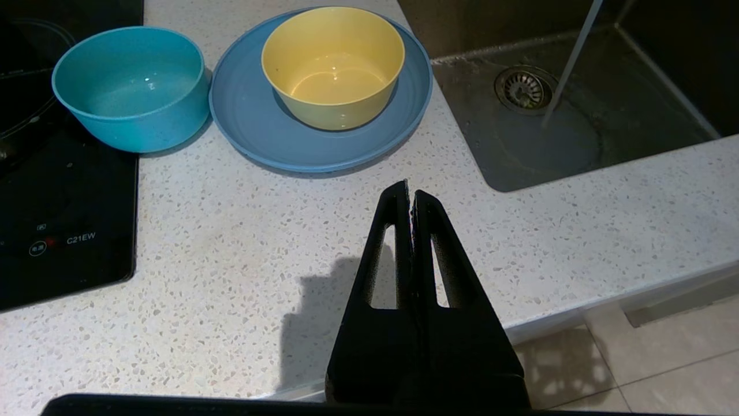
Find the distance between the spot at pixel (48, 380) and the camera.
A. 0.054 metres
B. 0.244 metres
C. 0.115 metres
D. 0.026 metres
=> B
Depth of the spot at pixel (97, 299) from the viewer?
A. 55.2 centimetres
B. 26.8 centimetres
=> B
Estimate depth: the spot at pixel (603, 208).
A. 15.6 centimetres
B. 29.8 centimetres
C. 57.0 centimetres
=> B
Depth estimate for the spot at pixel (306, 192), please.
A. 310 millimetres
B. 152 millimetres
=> A
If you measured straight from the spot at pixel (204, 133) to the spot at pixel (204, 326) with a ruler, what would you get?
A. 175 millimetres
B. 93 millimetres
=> A
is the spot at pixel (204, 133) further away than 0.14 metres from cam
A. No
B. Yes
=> B
